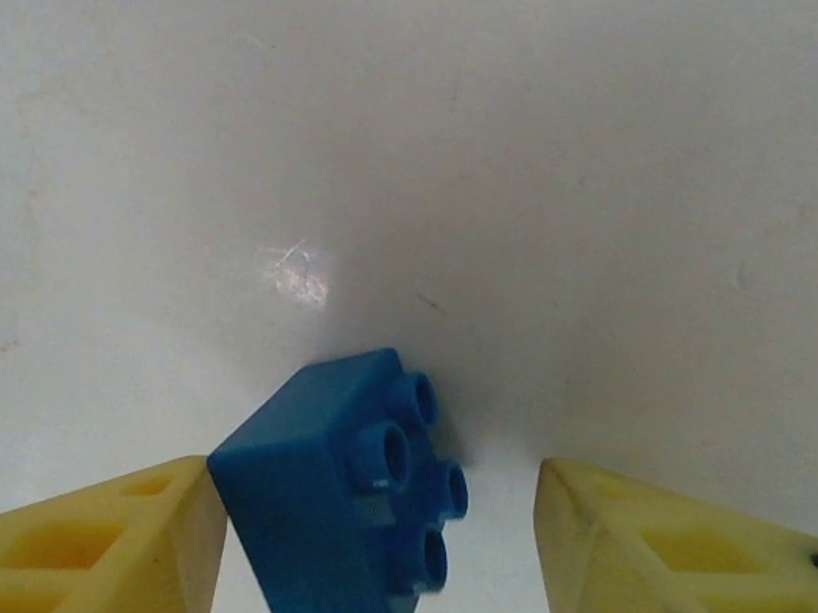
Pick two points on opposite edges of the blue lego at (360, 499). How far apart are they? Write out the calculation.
Physical size ~ 3.3 cm
Endpoints: (245, 549), (451, 461)
Size in the image = sqrt((451 - 245)**2 + (549 - 461)**2) = 224 px
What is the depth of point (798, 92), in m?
0.076
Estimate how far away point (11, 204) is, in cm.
12.5
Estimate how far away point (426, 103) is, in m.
0.092
